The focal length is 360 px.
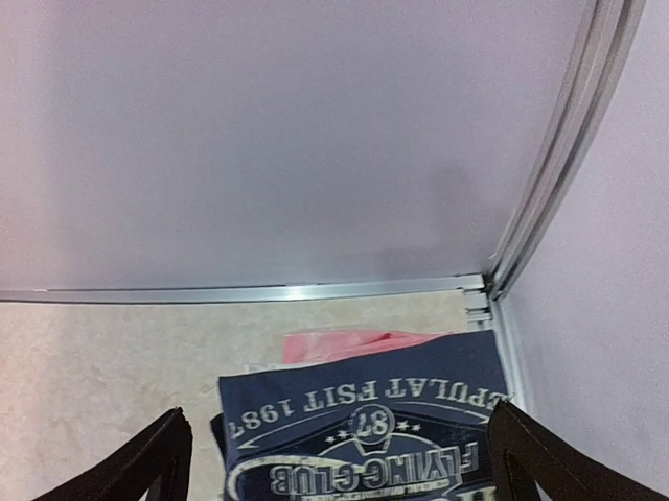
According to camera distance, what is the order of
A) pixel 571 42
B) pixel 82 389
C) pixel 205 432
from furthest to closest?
pixel 82 389 → pixel 205 432 → pixel 571 42

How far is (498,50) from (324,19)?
5.03 inches

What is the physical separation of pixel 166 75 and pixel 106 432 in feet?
1.440

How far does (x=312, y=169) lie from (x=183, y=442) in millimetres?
263

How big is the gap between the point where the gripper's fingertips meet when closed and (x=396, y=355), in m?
0.223

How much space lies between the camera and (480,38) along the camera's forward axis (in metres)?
0.210

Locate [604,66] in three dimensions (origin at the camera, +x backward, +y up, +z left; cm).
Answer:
(-19.6, 14.2, -20.8)

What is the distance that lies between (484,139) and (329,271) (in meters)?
0.251

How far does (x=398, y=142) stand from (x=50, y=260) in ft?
1.714

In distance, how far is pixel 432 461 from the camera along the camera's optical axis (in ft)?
0.821

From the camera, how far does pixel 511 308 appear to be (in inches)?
17.61

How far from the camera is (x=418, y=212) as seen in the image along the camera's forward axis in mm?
367

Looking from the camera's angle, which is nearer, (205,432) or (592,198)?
(592,198)

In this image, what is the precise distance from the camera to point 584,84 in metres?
0.218

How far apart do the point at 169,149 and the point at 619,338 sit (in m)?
0.419

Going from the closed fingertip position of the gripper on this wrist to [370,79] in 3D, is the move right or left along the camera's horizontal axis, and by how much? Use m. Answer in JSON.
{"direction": "right", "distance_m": 0.024}

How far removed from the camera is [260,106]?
0.260 m

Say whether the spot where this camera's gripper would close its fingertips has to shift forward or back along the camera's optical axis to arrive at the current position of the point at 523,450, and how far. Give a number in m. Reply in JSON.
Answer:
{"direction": "back", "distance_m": 0.021}

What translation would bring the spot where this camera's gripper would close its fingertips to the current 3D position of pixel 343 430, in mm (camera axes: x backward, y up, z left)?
(-181, -100, -5)

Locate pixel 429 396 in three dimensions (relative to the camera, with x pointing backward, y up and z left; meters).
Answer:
(-0.279, -0.125, -0.079)

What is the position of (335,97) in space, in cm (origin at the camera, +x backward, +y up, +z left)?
(-25.5, 11.5, 0.1)

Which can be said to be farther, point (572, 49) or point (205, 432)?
point (205, 432)

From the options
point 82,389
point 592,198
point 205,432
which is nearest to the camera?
point 592,198

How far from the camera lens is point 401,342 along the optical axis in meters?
0.388

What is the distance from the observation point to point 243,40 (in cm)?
21.2

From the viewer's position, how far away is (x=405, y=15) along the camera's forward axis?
0.200 meters

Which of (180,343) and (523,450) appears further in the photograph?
(180,343)
